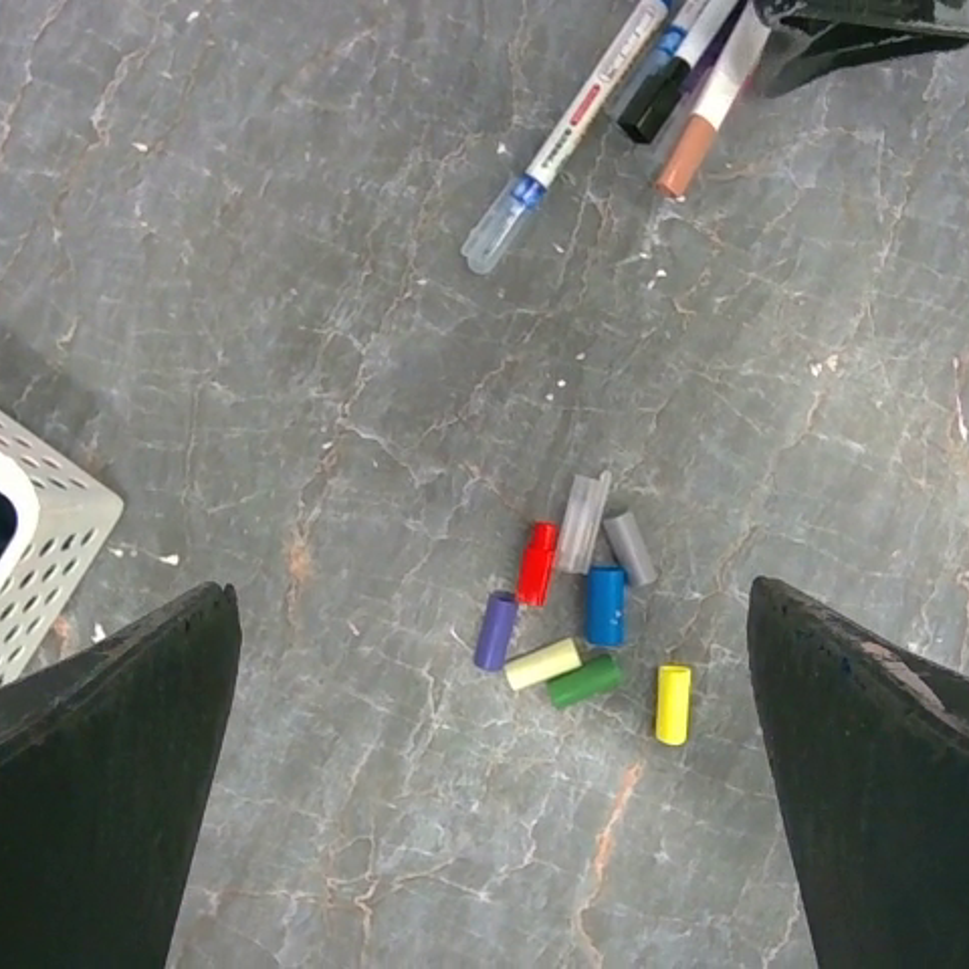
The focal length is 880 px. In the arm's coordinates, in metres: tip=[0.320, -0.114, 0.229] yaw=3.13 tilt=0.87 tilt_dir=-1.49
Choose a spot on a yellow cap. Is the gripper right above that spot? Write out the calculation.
Yellow cap: at (673, 675)
Where the gripper would land: (548, 525)
Offset right in the image ≈ 0.051 m
Offset up in the image ≈ -0.062 m
Image right, in the arm's axes = (cos(yaw), sin(yaw)) = (cos(3.13), sin(3.13)) = (-1.000, 0.012)
Image up, in the arm's axes = (-sin(yaw), cos(yaw)) = (-0.012, -1.000)
Move = offset right * image right + offset up * image up = 0.051 * (-1.000, 0.012) + (-0.062) * (-0.012, -1.000) = (-0.050, 0.063) m
Target = tip + move = (0.320, -0.114) + (-0.050, 0.063) = (0.270, -0.051) m
Distance to move = sqrt((-0.050)^2 + 0.063^2) = 0.080 m
Lined up (within 0.02 m)? 0.080 >= 0.02, so no
